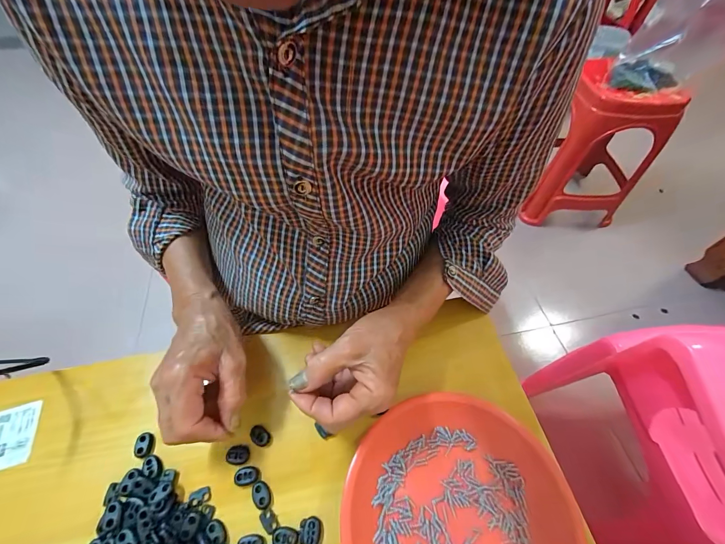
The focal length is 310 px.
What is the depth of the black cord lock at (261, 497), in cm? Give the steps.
Endpoints: (261, 480), (261, 510)
Physical span ≈ 2.7 cm
Span in pixels = 510 − 480 = 30 px
Distance = focal length × physical span ÷ span in pixels = 310 × 2.7 ÷ 30 = 27.9 cm
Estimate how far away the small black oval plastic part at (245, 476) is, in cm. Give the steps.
Endpoints: (234, 476), (260, 476)
Physical span ≈ 2.4 cm
Span in pixels = 260 − 234 = 26 px
Distance = focal length × physical span ÷ span in pixels = 310 × 2.4 ÷ 26 = 28.6 cm
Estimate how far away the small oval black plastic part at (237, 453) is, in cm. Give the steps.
Endpoints: (225, 455), (250, 455)
Physical span ≈ 2.4 cm
Span in pixels = 250 − 225 = 25 px
Distance = focal length × physical span ÷ span in pixels = 310 × 2.4 ÷ 25 = 29.8 cm
